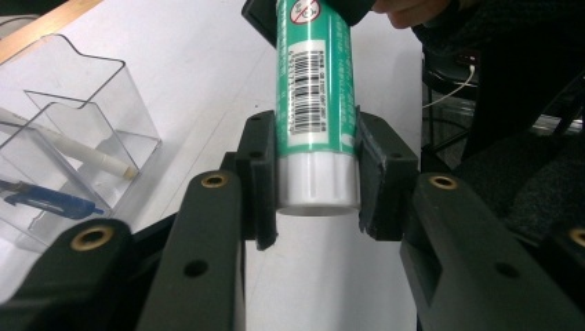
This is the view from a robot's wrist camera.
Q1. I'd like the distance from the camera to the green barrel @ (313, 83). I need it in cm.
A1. 9.7

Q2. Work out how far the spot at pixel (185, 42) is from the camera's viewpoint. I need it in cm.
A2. 40.5

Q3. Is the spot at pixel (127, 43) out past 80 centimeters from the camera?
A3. nope

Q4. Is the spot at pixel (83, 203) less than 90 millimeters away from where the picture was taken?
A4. nope

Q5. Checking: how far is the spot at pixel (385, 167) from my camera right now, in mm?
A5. 76

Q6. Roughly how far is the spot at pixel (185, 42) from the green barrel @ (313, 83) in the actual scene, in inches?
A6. 14.6

